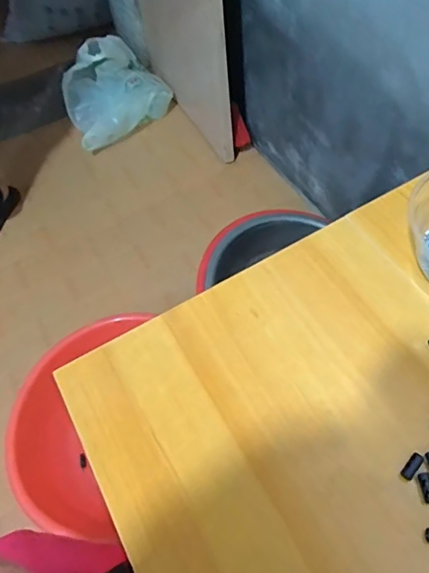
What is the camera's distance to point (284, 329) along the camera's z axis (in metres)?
0.40

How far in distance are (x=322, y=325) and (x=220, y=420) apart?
0.12 m

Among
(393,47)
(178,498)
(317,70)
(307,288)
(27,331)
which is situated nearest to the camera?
(178,498)

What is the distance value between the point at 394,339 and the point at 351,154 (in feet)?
1.91

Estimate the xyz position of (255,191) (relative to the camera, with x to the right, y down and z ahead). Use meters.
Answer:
(0.106, -0.242, 1.192)

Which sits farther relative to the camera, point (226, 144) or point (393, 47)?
point (226, 144)

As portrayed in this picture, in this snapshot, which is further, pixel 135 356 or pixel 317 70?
pixel 317 70

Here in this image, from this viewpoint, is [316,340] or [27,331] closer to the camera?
[316,340]

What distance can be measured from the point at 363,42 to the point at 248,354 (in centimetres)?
58.2

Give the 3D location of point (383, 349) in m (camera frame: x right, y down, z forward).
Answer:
(0.137, 0.051, 0.379)

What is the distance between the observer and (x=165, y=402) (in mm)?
367

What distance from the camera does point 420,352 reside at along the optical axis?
1.218ft

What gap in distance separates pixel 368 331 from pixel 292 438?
0.11m

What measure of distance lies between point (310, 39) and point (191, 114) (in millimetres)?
534

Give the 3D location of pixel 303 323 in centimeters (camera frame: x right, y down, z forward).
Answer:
(7.5, 3.1, 39.7)

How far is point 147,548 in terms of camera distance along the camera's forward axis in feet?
1.03

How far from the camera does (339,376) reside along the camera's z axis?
0.37 metres

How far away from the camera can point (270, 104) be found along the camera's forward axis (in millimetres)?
1115

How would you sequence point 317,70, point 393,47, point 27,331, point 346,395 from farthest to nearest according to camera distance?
point 27,331 → point 317,70 → point 393,47 → point 346,395

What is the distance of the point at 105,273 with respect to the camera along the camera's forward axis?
1.11 meters

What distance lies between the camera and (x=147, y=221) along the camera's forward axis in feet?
3.80

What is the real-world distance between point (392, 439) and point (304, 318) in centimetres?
11.4

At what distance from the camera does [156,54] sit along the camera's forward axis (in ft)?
4.42
